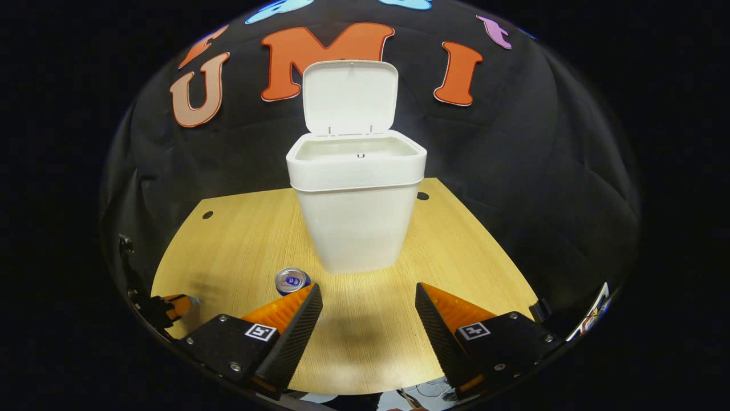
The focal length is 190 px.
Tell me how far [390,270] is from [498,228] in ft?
2.138

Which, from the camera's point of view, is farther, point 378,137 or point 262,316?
point 378,137

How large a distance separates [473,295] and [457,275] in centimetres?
6.7

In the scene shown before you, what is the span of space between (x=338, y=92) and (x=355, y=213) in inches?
10.97

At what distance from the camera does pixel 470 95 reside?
1.393 ft

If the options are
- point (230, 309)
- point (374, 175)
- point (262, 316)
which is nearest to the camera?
point (262, 316)

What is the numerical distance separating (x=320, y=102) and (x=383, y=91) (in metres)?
0.133

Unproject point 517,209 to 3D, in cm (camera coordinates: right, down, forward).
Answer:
(65.6, -0.2, 59.3)

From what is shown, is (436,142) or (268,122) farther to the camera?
(436,142)

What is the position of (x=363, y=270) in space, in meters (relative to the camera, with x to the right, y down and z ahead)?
(-0.007, 0.150, 0.379)

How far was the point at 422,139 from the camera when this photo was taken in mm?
574

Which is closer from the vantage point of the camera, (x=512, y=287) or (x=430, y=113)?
(x=512, y=287)

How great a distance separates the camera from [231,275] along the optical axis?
0.338m

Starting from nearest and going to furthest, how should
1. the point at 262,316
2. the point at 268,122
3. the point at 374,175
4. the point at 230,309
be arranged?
the point at 262,316
the point at 374,175
the point at 230,309
the point at 268,122

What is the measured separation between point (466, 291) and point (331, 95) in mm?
545

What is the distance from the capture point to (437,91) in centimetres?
42.1

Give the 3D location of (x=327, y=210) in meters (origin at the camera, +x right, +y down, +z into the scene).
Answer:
(-0.056, 0.000, 0.255)

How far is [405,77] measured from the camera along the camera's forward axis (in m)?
0.383

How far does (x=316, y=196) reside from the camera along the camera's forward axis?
9.32 inches

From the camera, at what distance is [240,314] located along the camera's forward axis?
10.04 inches

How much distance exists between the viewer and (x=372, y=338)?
0.814 feet

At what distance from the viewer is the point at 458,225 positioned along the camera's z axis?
20.05 inches

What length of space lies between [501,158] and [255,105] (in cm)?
88.9
